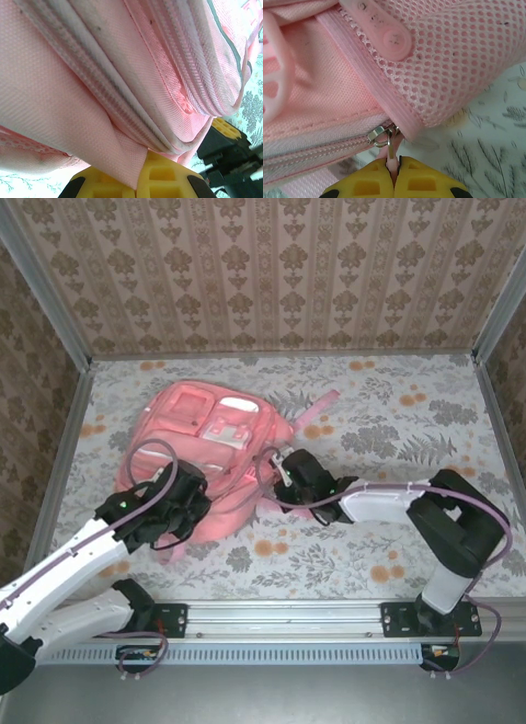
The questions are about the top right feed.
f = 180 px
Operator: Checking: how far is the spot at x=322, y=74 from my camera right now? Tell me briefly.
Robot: 8.9 centimetres or so.
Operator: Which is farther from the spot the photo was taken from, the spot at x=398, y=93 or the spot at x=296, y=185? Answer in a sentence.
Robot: The spot at x=296, y=185 is further.
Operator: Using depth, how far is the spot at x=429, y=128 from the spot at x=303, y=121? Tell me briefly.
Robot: Close to 8.7 centimetres.
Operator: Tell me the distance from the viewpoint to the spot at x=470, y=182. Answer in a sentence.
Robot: I'd say 11.9 centimetres.
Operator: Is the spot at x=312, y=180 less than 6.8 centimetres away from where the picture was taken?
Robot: no
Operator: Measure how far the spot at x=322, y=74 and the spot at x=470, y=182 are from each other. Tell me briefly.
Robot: approx 11.6 centimetres
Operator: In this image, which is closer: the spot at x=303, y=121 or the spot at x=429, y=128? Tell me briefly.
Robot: Looks like the spot at x=303, y=121.
